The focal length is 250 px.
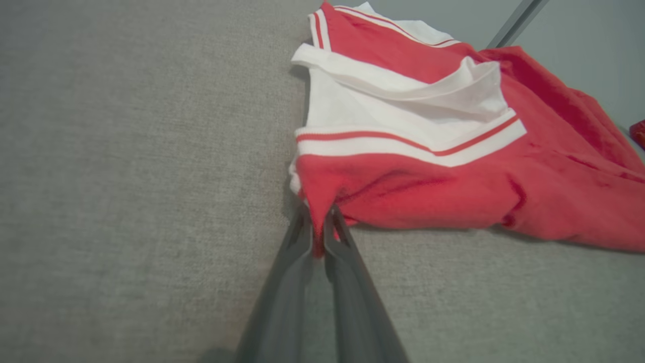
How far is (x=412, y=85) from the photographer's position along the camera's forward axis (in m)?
0.158

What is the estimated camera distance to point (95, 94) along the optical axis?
108mm

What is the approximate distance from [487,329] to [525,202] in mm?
66

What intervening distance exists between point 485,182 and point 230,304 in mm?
130

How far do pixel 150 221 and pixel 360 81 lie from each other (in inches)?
5.21

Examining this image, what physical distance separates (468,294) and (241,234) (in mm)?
106

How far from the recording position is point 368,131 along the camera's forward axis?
0.113m

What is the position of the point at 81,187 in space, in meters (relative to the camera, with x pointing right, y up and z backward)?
(-0.088, 0.002, -0.087)

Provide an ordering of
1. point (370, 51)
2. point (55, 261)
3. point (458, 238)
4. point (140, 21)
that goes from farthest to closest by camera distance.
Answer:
point (370, 51) → point (140, 21) → point (458, 238) → point (55, 261)

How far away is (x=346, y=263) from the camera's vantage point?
0.235 feet

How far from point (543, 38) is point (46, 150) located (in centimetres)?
96.8

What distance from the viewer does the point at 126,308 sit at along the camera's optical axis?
0.243 ft

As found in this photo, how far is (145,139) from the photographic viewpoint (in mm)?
104

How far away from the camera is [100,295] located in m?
0.074

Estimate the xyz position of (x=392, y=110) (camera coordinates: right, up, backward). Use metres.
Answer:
(0.043, 0.050, -0.148)

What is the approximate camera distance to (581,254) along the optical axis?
0.498 feet

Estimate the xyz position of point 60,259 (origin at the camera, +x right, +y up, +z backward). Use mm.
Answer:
(-83, -21, -75)

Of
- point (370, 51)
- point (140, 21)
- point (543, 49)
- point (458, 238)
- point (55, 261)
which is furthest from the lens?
point (543, 49)

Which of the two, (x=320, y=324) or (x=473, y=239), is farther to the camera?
(x=473, y=239)

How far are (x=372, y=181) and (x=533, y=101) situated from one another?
0.216 metres

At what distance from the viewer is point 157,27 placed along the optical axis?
0.487ft

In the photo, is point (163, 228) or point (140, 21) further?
point (140, 21)

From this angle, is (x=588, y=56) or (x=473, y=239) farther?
(x=588, y=56)
